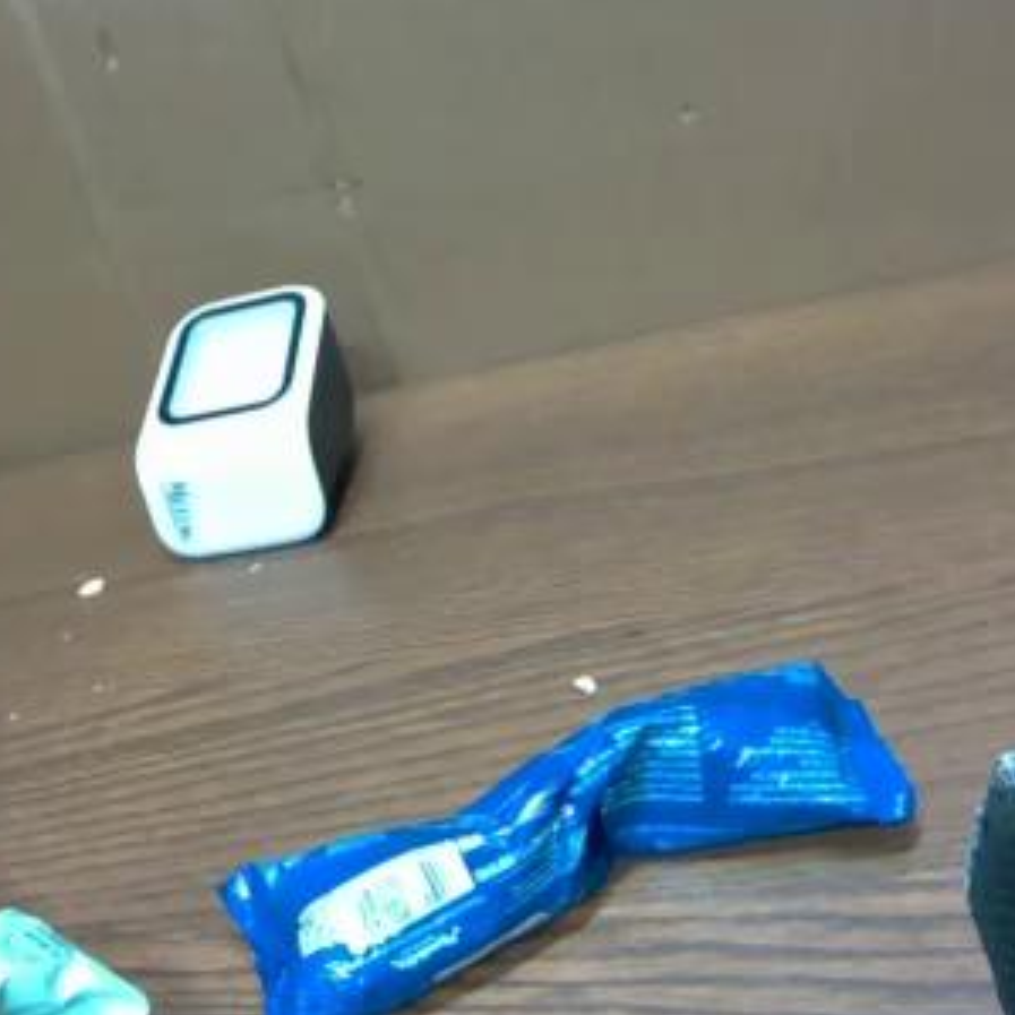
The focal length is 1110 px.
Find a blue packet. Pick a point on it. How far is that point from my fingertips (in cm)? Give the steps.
Where the fingertips would meet: at (432, 814), depth ~ 9.5 cm
Blue packet: at (741, 758), depth ~ 29.8 cm
Ahead = object depth - fingertip depth = 29.8 - 9.5 = 20.3 cm
Right of the fingertips ~ 8.3 cm
Down from the fingertips ~ 6.0 cm
Total distance = sqrt(ahead**2 + right**2 + down**2) = sqrt(20.3**2 + 8.3**2 + 6.0**2) = 22.7 cm
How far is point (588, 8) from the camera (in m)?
0.56
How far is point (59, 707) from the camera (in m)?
0.46
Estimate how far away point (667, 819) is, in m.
0.30
